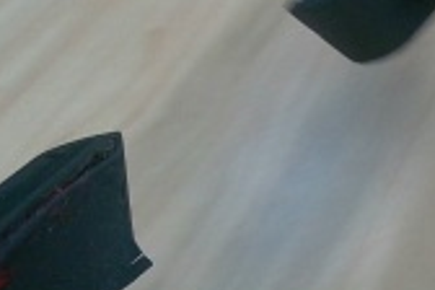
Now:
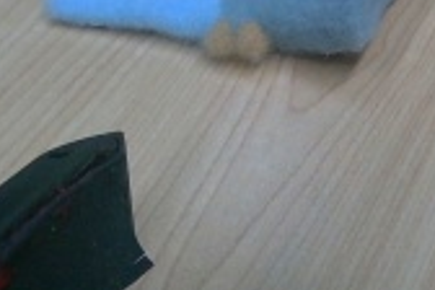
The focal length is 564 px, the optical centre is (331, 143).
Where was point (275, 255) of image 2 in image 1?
out of view
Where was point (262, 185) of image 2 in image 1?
out of view
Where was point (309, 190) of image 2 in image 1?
out of view
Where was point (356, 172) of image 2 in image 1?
out of view
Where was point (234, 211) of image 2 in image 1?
out of view
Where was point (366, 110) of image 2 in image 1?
out of view
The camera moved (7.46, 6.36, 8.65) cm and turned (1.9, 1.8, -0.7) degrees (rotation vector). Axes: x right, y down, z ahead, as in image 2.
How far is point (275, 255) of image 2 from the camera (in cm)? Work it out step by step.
In image 1: out of view, so can't triangulate
Depth ≈ 12.5 cm
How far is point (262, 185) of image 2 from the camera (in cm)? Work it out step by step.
In image 1: out of view, so can't triangulate
Depth ≈ 13.6 cm
